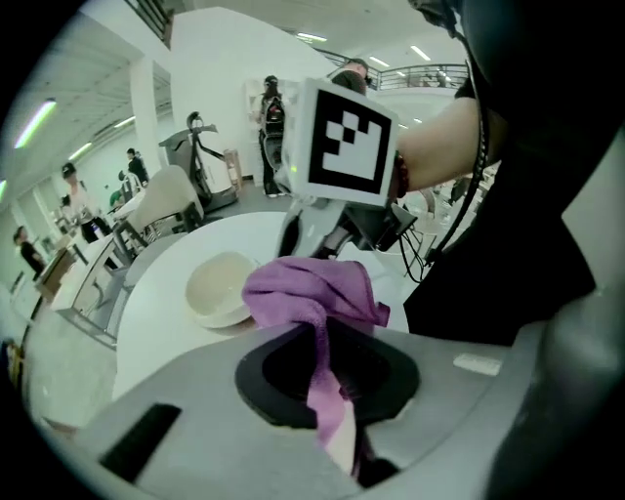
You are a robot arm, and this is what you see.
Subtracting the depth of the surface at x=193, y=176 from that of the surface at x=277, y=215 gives -621mm.
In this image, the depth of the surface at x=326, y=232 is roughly 121mm.
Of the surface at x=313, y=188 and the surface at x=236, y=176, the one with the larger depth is the surface at x=236, y=176.
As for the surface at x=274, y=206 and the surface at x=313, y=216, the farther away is the surface at x=274, y=206.
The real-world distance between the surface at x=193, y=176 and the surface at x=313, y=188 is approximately 1528mm.
